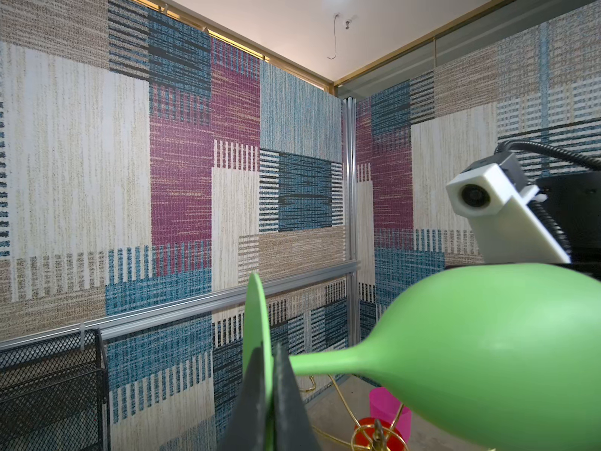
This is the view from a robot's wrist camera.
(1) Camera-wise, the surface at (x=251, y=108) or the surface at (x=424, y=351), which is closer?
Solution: the surface at (x=424, y=351)
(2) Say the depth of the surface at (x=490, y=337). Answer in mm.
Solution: about 106 millimeters
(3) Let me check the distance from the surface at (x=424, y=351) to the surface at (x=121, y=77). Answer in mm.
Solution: about 575 millimeters
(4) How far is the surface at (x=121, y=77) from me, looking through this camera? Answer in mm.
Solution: about 421 millimeters
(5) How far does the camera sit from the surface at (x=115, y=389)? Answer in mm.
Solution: about 445 millimeters
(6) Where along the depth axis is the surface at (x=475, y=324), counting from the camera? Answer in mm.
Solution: about 109 millimeters
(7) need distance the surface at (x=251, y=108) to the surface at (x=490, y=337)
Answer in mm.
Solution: about 653 millimeters
